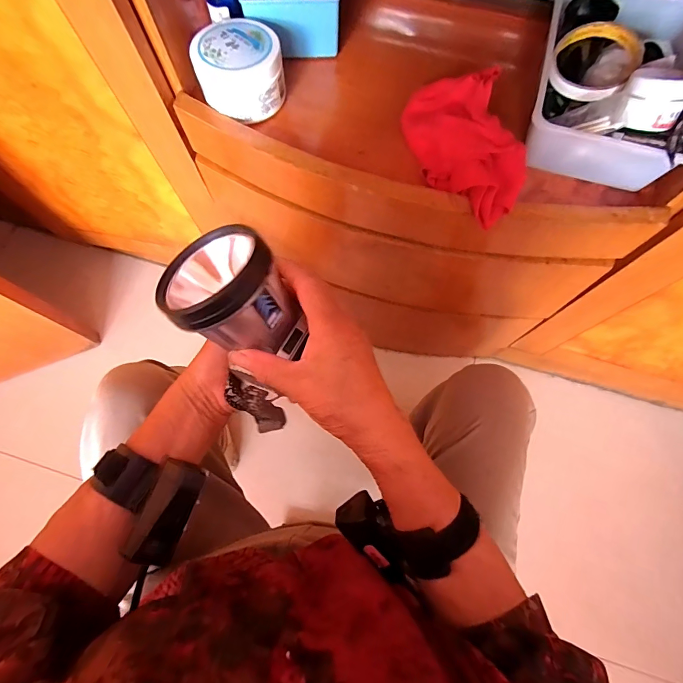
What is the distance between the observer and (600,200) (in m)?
0.423

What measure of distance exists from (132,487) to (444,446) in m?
0.299

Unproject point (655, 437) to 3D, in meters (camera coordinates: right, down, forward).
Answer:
(0.665, 0.203, 0.810)

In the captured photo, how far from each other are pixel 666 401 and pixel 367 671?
83.4cm

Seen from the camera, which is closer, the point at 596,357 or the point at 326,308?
the point at 326,308

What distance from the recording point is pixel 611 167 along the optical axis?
1.280 ft

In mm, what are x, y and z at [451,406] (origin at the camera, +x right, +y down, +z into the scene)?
(126, 74, 437)

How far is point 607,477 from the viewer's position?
2.930 ft

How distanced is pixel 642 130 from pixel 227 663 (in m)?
0.529

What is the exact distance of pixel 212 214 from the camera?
0.593 meters

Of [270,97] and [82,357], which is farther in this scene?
[82,357]

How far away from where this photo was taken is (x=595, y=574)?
88.2 cm

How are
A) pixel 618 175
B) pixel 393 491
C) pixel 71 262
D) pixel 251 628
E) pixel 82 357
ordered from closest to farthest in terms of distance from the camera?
pixel 251 628, pixel 393 491, pixel 618 175, pixel 82 357, pixel 71 262

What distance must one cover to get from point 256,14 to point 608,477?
1.091 m

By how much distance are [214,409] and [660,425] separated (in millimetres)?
919

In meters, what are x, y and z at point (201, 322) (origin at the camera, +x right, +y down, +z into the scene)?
(-0.086, -0.012, 0.235)

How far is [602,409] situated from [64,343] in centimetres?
140.6

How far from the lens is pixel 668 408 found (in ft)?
2.575

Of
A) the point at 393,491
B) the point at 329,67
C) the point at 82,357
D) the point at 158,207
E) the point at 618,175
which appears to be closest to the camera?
the point at 393,491

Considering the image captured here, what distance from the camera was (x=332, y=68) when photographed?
1.591ft

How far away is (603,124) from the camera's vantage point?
0.364 m

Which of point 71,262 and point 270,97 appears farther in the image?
point 71,262

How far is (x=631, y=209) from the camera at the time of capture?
0.399 meters
